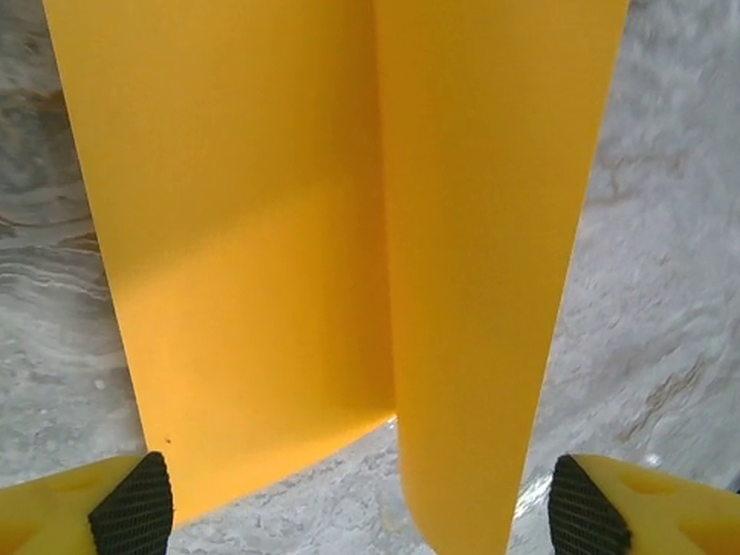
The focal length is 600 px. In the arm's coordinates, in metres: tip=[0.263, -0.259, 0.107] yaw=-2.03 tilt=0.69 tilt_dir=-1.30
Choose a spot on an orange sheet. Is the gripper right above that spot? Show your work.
Orange sheet: at (335, 97)
Where the gripper would land: (191, 382)
Offset right in the picture: about 0.038 m
Offset up in the picture: about 0.083 m
Picture right, in the arm's axes = (cos(yaw), sin(yaw)) = (cos(-2.03), sin(-2.03)) = (-0.443, -0.896)
Picture up, in the arm's axes = (-sin(yaw), cos(yaw)) = (0.896, -0.443)
Move = offset right * picture right + offset up * picture up = 0.038 * (-0.443, -0.896) + 0.083 * (0.896, -0.443) = (0.058, -0.071) m
New position = tip + move = (0.263, -0.259) + (0.058, -0.071) = (0.321, -0.330) m
Length of the move = sqrt(0.058^2 + (-0.071)^2) = 0.092 m
Lined up (within 0.02 m)? 0.092 >= 0.02, so no
